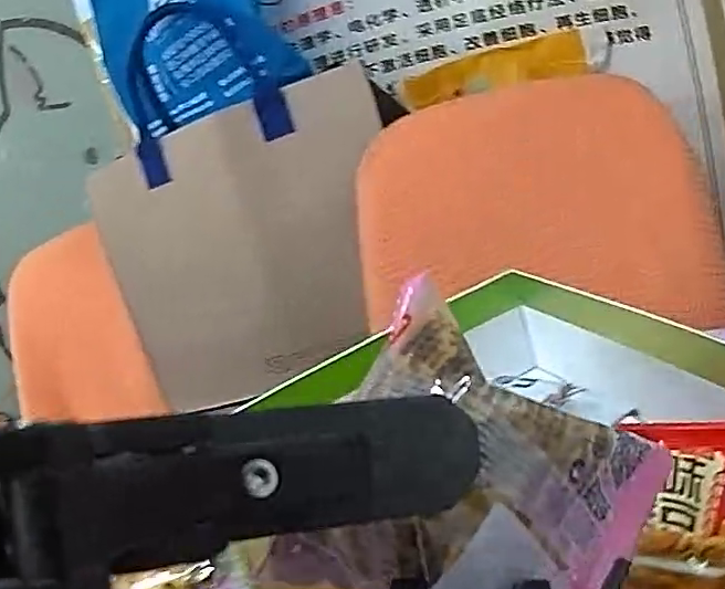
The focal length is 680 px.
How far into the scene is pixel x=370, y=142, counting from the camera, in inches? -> I'd estimate 31 inches.
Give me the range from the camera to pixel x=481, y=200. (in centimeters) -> I'd estimate 67 centimeters.
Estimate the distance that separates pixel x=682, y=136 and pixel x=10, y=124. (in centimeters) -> Roughly 123 centimeters.
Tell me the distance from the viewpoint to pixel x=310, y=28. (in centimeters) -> It's about 99 centimeters away.
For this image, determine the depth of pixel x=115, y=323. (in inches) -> Somewhere near 38 inches.
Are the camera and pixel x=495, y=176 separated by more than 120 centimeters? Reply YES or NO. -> NO
